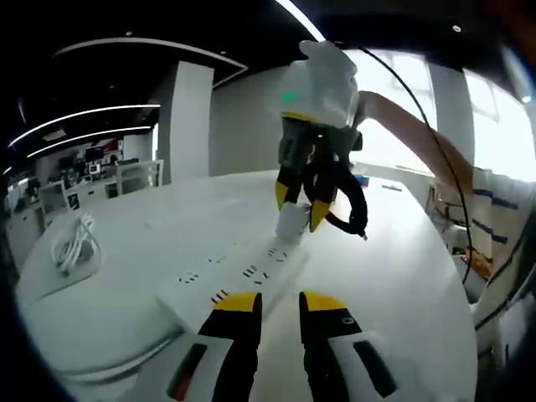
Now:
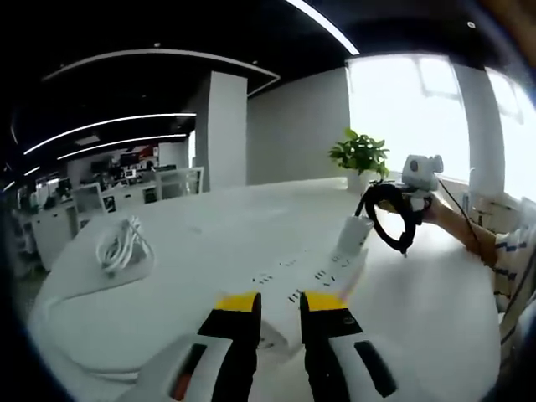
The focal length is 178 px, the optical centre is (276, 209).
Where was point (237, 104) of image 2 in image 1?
[202, 95]
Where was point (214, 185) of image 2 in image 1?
[176, 178]
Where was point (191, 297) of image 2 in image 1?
[140, 303]
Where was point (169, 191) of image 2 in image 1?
[130, 185]
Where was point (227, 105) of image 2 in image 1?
[192, 96]
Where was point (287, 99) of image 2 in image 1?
[253, 90]
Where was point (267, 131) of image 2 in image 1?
[231, 122]
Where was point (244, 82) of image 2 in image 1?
[210, 73]
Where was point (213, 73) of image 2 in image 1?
[180, 63]
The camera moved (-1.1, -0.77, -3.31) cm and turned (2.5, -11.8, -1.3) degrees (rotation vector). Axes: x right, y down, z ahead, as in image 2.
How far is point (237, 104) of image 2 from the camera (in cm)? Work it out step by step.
Match in image 1: (202, 95)
Lens distortion: too large to triangulate
Depth ≈ 264.6 cm
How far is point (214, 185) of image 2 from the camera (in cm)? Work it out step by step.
Match in image 1: (176, 178)
Lens distortion: too large to triangulate
Depth ≈ 261.7 cm
